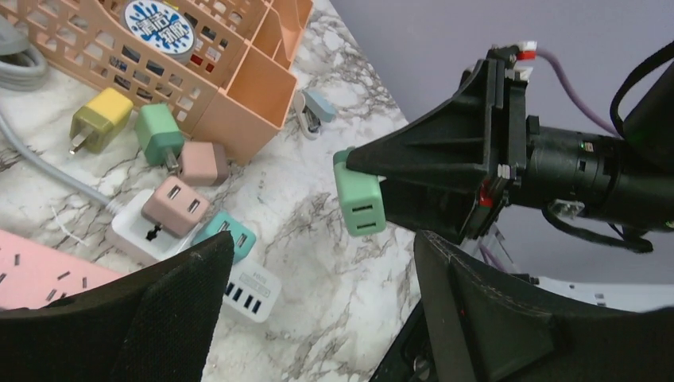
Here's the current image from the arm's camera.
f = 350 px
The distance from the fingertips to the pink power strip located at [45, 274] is 220 mm.
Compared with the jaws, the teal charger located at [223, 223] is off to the left.
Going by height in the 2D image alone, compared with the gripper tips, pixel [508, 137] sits higher.
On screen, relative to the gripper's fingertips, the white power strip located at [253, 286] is lower.
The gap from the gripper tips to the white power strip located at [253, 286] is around 205 mm.
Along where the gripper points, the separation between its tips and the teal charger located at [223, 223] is 84 mm.
